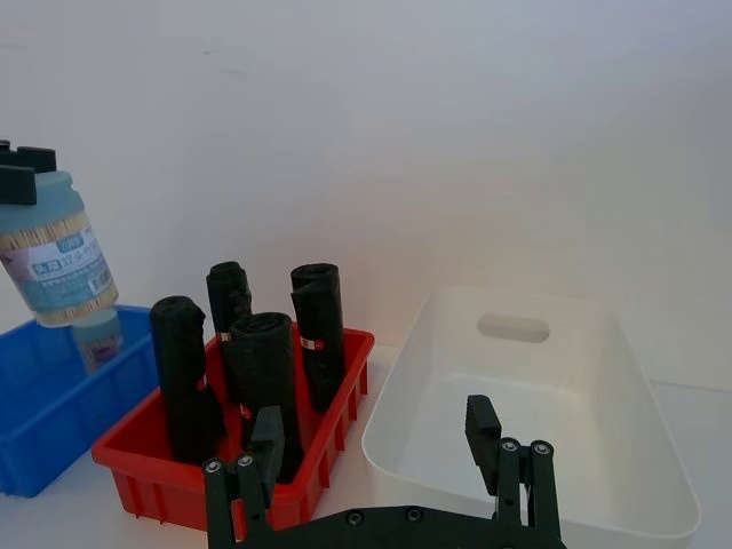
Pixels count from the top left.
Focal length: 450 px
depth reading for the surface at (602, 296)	514 millimeters
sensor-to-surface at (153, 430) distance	404 millimeters
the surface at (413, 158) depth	517 millimeters
